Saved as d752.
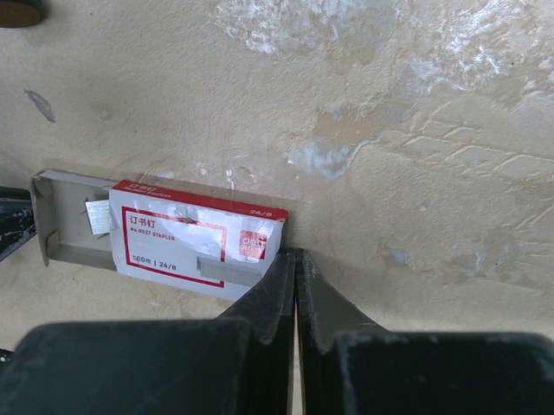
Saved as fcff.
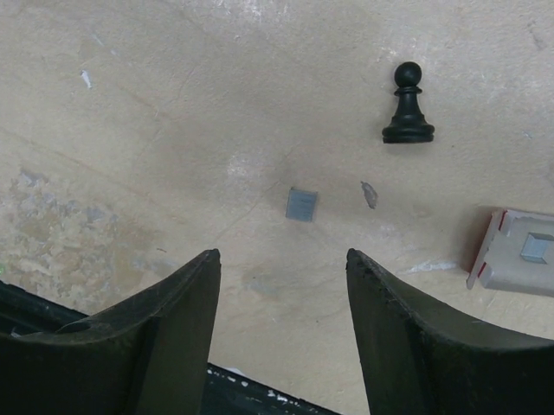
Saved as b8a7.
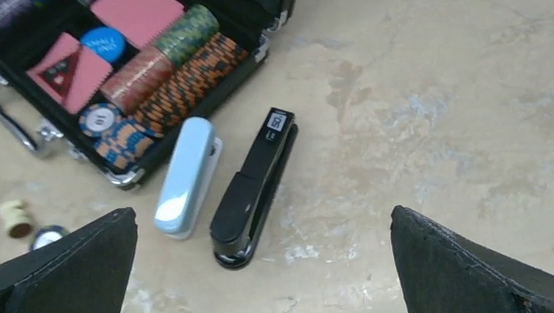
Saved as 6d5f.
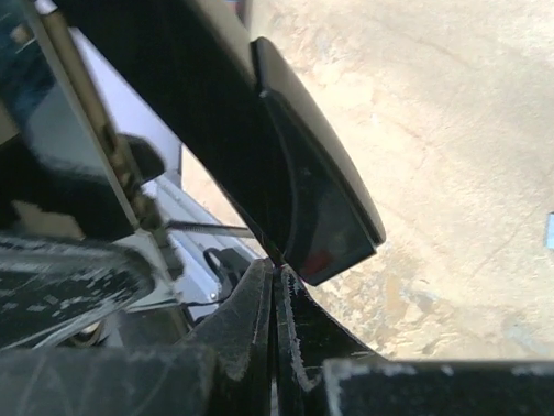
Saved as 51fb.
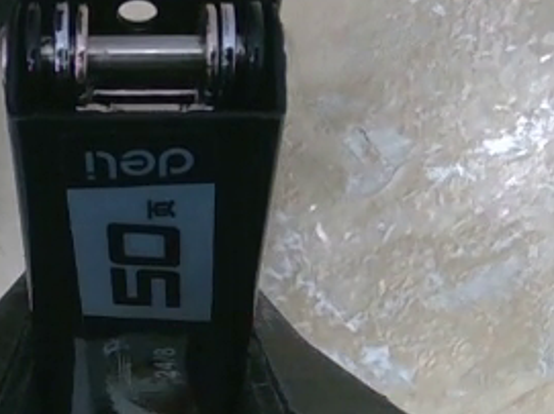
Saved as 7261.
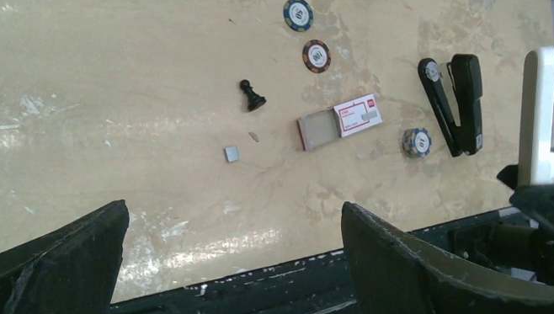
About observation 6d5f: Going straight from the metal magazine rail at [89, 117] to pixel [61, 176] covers 0.015 m.
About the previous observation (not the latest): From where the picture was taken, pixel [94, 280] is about 0.092 m away.
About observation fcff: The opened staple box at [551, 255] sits 0.174 m from the camera.
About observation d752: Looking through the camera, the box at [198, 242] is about 0.146 m away.
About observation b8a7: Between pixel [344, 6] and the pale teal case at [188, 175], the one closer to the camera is the pale teal case at [188, 175].
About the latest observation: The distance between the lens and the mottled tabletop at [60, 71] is 0.295 m.
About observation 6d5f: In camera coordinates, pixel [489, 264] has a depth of 0.225 m.
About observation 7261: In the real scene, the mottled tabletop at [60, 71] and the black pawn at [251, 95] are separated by 0.178 m, point to point.
